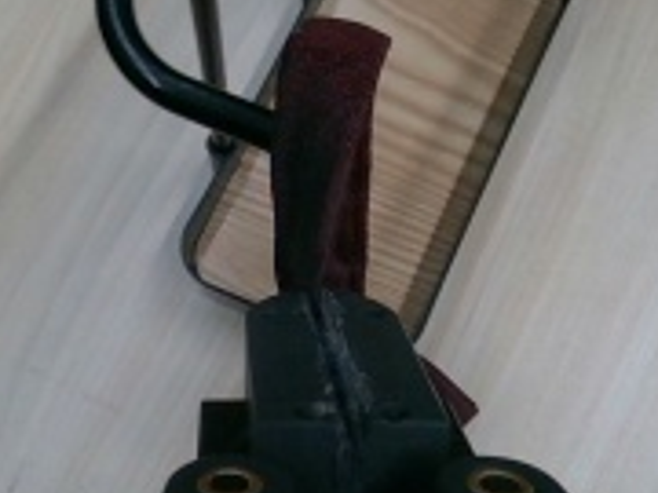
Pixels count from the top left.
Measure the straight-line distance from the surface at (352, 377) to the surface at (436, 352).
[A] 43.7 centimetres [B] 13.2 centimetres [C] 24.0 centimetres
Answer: C
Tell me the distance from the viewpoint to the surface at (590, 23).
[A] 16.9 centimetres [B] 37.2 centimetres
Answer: B
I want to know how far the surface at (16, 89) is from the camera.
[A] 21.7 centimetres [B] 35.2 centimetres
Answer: B
